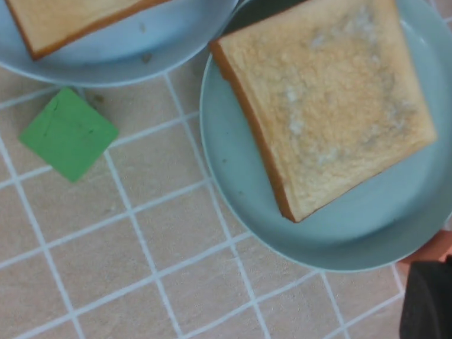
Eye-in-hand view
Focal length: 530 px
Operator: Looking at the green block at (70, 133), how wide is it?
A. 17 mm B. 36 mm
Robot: B
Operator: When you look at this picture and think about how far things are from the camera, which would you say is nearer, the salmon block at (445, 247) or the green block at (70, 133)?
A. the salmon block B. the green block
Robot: B
